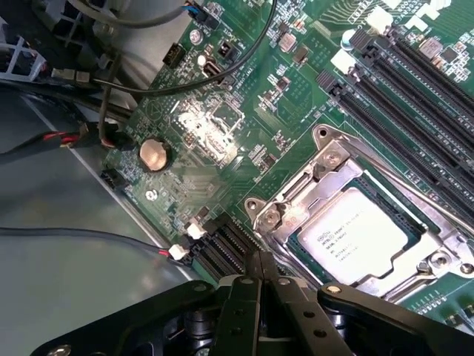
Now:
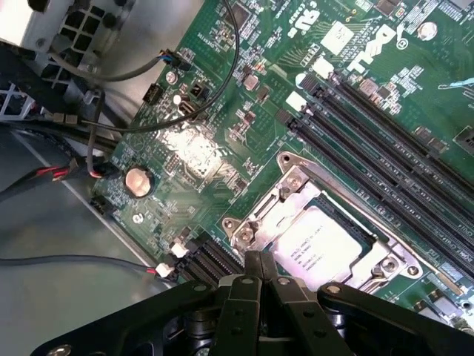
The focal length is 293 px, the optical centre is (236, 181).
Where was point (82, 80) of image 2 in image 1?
[97, 41]
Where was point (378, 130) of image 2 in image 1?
[438, 100]
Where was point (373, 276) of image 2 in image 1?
[418, 272]
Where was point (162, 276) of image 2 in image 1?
[175, 258]
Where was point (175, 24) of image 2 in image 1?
out of view
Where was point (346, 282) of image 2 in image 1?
[384, 278]
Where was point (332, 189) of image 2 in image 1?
[376, 169]
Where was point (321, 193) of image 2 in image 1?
[363, 173]
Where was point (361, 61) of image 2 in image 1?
[423, 17]
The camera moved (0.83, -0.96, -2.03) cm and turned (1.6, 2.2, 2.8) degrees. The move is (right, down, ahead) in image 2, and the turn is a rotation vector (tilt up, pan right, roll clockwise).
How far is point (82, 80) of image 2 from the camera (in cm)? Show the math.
Match in image 1: (97, 41)
Lens distortion: small
With the camera's turn undone = (97, 41) rotated by (-1.6, -2.2, -2.8) degrees = (78, 56)
Parallax in y = 56 − 80 = -24 px
Pixels from centre = 56 − 181 = -125 px
Depth = (focal length × move down − pixels from centre × move ahead) / parallax = (293 × (-0.96) − (-125) × (-2.03)) / (-24) = (-281.28 − 253.75) / (-24) = -535.03 / (-24) = 22.3 cm
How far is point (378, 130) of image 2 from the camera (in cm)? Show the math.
Match in image 1: (438, 100)
Lens distortion: small
With the camera's turn undone = (438, 100) rotated by (-1.6, -2.2, -2.8) degrees = (417, 101)
Parallax in x = 417 − 378 = 39 px
Pixels from centre = 417 − 236 = 181 px
Depth = (focal length × move right − pixels from centre × move ahead) / parallax = (293 × 0.83 − 181 × (-2.03)) / 39 = (243.19 − (-367.43)) / 39 = 610.62 / 39 = 15.7 cm
